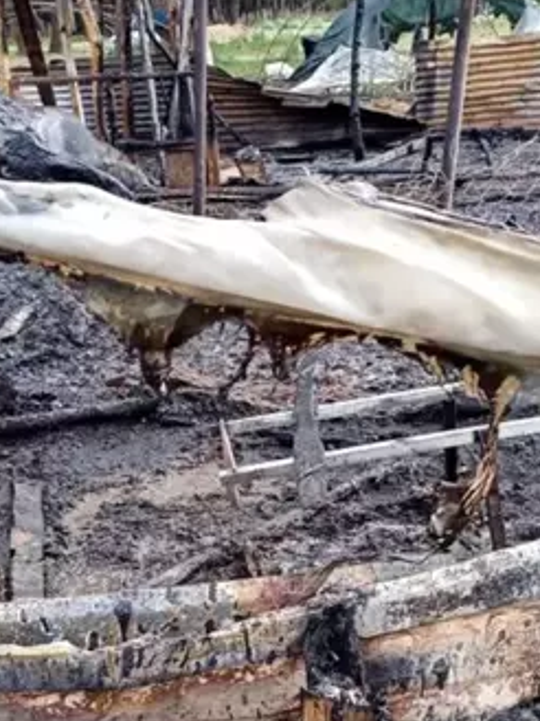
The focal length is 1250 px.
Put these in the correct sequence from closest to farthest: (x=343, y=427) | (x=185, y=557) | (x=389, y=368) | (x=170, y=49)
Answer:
(x=185, y=557)
(x=343, y=427)
(x=389, y=368)
(x=170, y=49)

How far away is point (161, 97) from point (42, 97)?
232cm

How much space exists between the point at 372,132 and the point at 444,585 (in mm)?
14233

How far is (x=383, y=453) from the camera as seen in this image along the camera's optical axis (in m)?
4.70

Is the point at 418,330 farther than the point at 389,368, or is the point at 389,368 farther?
the point at 389,368

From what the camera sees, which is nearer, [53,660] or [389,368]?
[53,660]

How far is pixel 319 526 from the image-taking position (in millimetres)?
4905

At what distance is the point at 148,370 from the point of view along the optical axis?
201 centimetres

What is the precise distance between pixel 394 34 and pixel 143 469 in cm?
1752

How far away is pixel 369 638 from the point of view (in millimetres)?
2029

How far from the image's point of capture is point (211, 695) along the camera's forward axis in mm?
1991

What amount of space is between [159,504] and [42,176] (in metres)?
3.56

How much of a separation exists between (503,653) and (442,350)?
0.55 meters

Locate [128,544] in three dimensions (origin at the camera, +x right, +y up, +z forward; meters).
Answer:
(-0.57, -0.74, 4.98)

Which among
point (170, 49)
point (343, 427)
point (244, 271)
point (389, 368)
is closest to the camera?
point (244, 271)

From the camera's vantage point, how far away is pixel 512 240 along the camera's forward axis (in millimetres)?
1966

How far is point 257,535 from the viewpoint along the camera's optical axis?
4.87m

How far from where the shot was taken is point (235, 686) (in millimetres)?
1995

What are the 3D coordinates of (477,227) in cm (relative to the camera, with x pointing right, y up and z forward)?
(32, 20, 199)

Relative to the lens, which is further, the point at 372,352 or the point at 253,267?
the point at 372,352

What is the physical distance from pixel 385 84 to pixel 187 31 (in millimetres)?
5870

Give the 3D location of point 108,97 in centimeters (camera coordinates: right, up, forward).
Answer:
(-155, 247, 1234)

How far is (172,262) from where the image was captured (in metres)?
1.89
